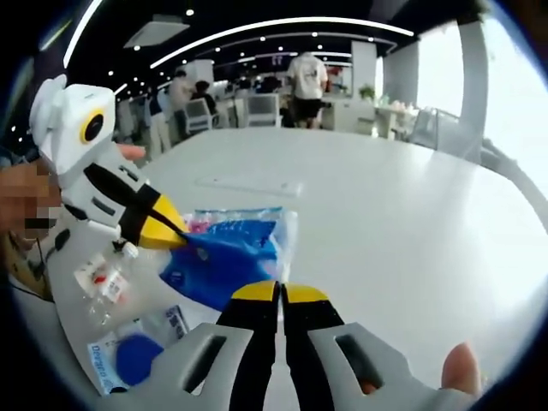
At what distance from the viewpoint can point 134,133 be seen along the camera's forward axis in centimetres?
357.9

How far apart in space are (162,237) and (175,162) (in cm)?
65.0

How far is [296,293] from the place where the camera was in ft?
0.295

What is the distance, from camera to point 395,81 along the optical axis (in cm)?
334.5

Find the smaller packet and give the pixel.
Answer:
[128, 355]

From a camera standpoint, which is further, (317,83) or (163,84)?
(163,84)

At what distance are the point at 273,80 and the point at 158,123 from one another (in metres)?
2.201

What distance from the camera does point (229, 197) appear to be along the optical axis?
16.43 inches

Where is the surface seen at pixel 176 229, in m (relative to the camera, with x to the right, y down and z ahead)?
(-0.095, 0.027, 0.152)

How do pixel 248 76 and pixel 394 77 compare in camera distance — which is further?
pixel 394 77

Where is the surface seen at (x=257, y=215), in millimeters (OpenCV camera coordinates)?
(-20, 13, 179)

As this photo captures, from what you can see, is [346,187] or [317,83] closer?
[346,187]

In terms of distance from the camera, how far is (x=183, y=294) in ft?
0.454

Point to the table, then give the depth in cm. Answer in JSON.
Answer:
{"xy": [385, 214], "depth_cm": 33.4}

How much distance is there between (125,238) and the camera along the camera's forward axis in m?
0.110

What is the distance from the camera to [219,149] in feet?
2.369

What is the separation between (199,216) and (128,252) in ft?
0.619

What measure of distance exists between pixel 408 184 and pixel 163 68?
605.4 centimetres

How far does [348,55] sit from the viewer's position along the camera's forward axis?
361.2 cm
